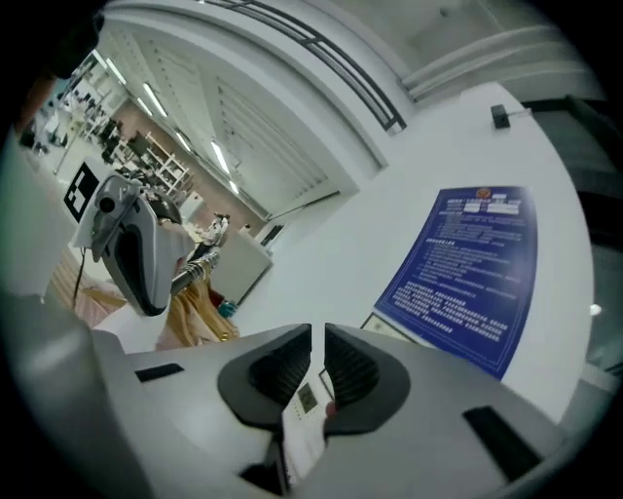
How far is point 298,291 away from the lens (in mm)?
682

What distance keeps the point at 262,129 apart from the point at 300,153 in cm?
61.8

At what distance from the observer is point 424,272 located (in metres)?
0.297

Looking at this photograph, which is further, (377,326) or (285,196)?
(285,196)

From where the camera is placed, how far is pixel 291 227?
189.9 centimetres

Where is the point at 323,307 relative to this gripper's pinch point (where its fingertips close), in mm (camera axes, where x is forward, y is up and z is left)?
(375, -139, -35)

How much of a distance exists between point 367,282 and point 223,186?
6453mm

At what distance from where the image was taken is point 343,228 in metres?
0.789

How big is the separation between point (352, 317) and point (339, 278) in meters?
0.179

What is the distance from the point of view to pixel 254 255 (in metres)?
1.262

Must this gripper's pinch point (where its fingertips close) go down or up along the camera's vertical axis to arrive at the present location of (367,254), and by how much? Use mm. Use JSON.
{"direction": "up", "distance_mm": 40}

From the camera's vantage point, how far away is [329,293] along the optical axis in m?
0.512

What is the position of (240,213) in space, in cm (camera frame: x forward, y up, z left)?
(547.6, 151.0, 301.6)

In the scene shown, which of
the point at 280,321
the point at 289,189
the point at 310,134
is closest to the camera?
the point at 280,321

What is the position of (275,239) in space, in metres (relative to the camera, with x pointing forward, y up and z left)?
(2.195, 0.183, 0.604)

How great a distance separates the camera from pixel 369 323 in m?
0.325

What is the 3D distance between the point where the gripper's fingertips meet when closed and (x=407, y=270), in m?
0.336

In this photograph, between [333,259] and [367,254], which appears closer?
[367,254]

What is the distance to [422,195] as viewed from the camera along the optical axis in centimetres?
46.3

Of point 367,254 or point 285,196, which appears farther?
point 285,196

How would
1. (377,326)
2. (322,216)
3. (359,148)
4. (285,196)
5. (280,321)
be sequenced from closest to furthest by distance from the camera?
(377,326) → (280,321) → (359,148) → (322,216) → (285,196)

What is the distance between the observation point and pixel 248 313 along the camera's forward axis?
38.51 inches

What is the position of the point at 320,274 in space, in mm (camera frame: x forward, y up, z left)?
(641, -102, -23)

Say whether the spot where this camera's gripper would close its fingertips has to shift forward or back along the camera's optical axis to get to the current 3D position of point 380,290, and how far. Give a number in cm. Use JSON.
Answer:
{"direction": "forward", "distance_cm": 25.9}

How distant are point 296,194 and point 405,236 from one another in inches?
97.87

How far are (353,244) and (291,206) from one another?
8.309 ft

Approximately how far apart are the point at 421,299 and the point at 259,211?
20.440 ft
